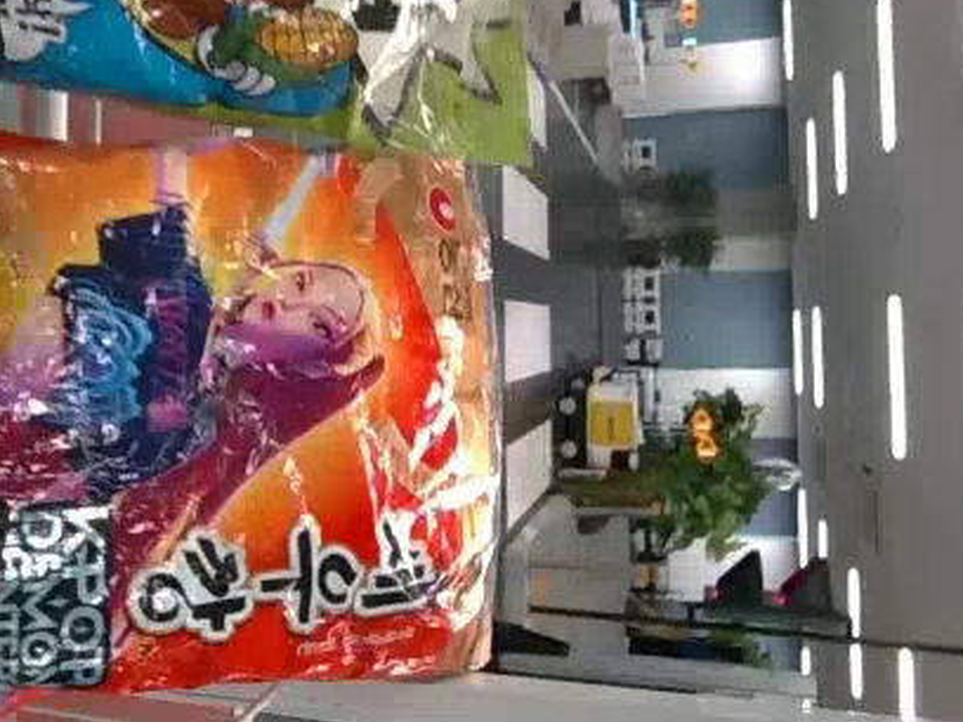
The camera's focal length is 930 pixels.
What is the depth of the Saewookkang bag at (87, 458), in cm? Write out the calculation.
Real size ~ 13.6 cm
Opposite edges: (74, 684), (106, 147)
Size in the image = sqrt((106 - 74)**2 + (684 - 147)**2) = 538 px
Distance = focal length * real size / size in the image = 930 * 13.6 / 538 = 23.5 cm
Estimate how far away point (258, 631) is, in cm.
24.8
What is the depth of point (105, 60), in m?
0.241
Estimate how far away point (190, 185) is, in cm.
24.7
